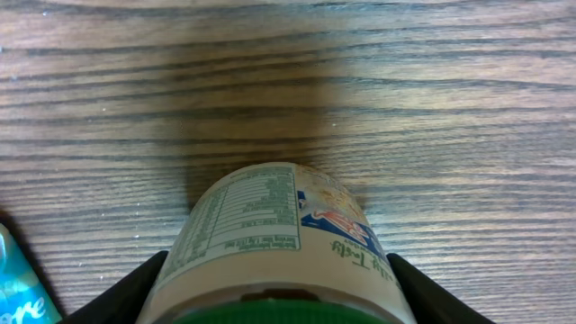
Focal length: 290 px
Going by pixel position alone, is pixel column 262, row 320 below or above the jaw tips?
Below

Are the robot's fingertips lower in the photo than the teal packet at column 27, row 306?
No

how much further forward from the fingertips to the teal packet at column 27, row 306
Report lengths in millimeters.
7 mm

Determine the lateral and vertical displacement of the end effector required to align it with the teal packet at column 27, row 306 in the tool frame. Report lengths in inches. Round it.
Left 4 in, down 1 in

